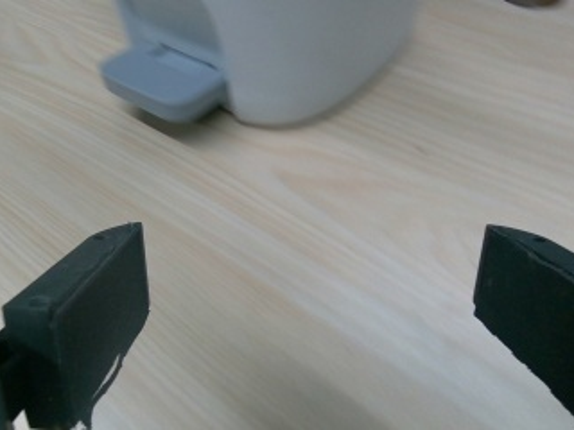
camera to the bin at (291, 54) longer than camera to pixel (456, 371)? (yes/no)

yes

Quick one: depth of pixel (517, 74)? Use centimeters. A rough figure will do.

25 cm

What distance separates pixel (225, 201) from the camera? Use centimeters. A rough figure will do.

19 cm

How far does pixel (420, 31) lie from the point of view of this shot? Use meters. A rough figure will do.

0.28 m

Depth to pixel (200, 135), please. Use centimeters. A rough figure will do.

22 cm

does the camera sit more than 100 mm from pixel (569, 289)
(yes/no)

no

